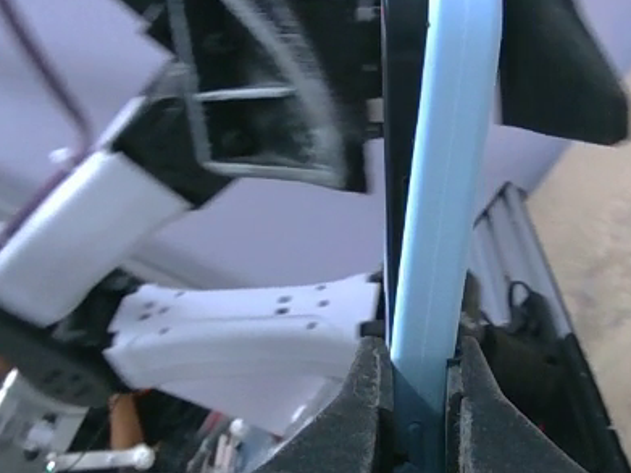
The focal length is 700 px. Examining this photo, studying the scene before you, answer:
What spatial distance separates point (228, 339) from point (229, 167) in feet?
0.912

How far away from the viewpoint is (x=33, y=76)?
0.710m

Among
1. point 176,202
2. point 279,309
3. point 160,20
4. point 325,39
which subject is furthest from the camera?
point 279,309

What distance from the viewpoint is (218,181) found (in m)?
0.376

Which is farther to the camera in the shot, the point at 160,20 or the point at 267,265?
the point at 267,265

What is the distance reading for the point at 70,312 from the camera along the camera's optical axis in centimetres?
49.8

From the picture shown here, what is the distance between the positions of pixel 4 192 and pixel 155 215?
0.442 metres

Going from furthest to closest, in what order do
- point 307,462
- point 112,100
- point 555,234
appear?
point 112,100
point 555,234
point 307,462

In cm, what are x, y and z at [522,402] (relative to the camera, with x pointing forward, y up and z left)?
(47.2, -11.7, -14.5)

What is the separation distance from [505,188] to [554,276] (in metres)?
0.187

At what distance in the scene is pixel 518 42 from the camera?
0.227 meters

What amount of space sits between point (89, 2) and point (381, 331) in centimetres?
41.0

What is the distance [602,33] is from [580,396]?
0.364 metres

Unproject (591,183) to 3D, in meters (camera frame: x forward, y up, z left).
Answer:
(0.595, 0.048, -0.244)

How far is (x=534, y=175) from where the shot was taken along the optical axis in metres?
0.728

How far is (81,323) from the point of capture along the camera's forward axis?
0.511m

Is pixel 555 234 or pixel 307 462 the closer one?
pixel 307 462

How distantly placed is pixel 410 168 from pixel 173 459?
66.47 inches

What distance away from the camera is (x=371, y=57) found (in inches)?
9.60

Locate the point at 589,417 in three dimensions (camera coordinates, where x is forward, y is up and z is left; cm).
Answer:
(44.2, -12.1, -18.3)

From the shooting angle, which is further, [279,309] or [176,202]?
[279,309]

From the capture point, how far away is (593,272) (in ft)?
1.747

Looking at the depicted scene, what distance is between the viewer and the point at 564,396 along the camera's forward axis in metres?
0.470
